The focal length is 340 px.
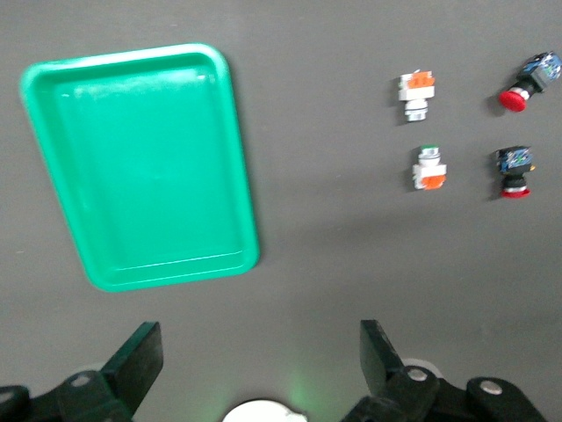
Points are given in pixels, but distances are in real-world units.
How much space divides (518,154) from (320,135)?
299 millimetres

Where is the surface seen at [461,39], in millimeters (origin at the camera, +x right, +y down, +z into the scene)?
(248, -244, 470)

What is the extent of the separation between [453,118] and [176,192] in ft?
1.407

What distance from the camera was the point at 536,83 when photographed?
0.471 m

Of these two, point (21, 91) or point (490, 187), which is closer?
point (21, 91)

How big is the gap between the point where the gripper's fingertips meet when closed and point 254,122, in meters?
0.379

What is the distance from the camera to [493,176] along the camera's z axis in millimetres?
539

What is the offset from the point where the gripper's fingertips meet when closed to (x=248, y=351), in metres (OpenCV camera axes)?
(-0.053, 0.186, 0.454)

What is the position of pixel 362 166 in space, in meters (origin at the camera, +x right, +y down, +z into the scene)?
(0.120, -0.074, 0.520)

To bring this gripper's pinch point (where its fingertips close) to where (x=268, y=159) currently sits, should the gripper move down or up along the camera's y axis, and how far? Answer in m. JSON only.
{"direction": "up", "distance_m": 0.144}

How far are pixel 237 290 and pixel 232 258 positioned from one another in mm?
67

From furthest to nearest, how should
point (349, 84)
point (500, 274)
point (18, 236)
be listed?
point (500, 274) → point (18, 236) → point (349, 84)

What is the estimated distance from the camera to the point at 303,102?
1.587ft

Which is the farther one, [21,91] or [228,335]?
[228,335]

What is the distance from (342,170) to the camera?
52.0 centimetres

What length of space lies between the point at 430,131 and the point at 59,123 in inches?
20.98

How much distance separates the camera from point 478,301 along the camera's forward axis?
61.5 centimetres

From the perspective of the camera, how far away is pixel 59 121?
0.465m

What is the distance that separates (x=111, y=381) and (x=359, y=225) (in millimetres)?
476

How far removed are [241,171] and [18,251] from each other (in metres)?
0.380

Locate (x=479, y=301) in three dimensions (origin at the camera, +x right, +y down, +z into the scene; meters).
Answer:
(0.356, 0.157, 0.615)

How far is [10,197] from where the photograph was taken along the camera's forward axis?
0.501 m

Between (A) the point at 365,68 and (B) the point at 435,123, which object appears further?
(B) the point at 435,123

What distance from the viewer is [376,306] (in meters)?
0.604

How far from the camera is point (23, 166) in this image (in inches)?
19.22

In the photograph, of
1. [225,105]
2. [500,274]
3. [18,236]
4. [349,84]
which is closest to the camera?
[225,105]

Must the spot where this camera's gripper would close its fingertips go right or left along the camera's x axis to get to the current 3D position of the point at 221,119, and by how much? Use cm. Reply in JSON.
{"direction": "left", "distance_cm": 7.5}
